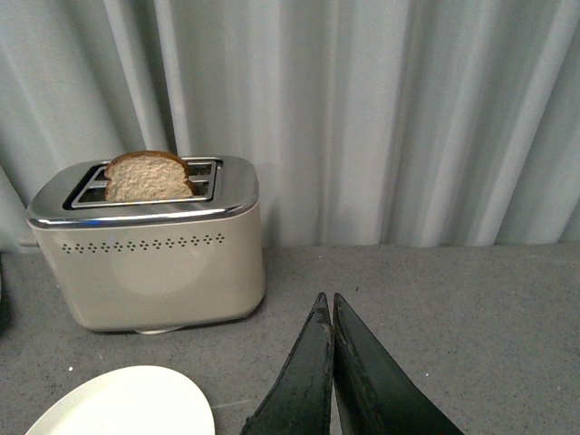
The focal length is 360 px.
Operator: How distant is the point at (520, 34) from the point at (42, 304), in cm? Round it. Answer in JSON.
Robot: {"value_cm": 77}
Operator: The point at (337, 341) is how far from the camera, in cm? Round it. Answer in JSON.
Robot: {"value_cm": 8}
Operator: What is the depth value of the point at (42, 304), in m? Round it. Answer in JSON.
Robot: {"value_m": 0.52}
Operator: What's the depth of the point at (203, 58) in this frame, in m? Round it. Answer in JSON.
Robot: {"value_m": 0.51}
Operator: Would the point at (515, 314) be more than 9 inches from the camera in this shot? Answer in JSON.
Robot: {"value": true}
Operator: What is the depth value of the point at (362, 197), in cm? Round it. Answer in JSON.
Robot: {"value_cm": 60}
